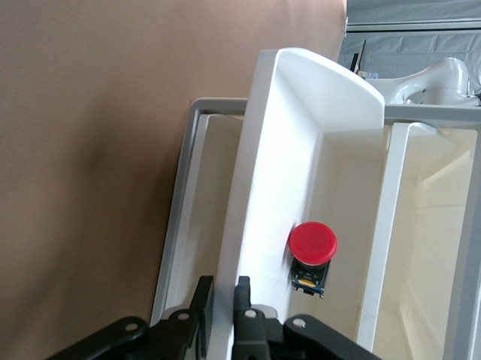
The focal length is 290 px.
Tell me how wide the red cap @ [313, 241] is. [cm] Digits only.
Answer: 3.8
From where this photo was taken, how far away is the red cap @ [313, 241], in cm? Digits only.
Answer: 23.7
